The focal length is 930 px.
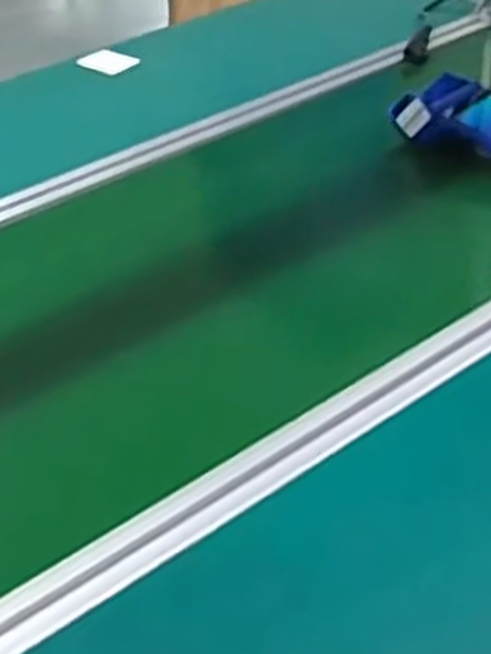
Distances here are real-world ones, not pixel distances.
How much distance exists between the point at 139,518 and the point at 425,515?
0.196 m

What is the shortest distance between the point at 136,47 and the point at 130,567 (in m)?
0.878

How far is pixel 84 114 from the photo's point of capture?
115.1 centimetres

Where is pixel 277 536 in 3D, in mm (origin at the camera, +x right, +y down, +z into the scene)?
(20, 133, 592)

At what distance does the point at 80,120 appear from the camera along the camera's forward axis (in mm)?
1145

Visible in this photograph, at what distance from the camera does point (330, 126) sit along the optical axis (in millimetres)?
1012

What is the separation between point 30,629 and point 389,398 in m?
0.280

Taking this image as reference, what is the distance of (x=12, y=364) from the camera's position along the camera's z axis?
766 mm

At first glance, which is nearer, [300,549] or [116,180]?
[300,549]

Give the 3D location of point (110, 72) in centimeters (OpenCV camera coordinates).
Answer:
(-17.4, -32.7, 119.0)

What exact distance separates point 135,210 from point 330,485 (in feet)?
1.317

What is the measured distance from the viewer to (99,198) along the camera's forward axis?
91.7cm

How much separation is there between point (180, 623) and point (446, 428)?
0.773 ft

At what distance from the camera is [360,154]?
97.9cm

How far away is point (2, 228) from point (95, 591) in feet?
1.428

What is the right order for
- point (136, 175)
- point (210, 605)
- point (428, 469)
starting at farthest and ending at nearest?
point (136, 175) > point (428, 469) > point (210, 605)

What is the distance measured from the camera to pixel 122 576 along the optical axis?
55.4 centimetres

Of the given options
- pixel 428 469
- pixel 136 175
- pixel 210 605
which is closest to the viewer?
pixel 210 605

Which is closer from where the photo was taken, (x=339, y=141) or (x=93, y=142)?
(x=339, y=141)

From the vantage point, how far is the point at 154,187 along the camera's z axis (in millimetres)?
932

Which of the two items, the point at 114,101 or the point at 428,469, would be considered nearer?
the point at 428,469

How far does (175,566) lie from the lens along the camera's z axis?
22.11 inches

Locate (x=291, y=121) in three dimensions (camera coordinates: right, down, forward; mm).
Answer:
(49, -222, 1004)
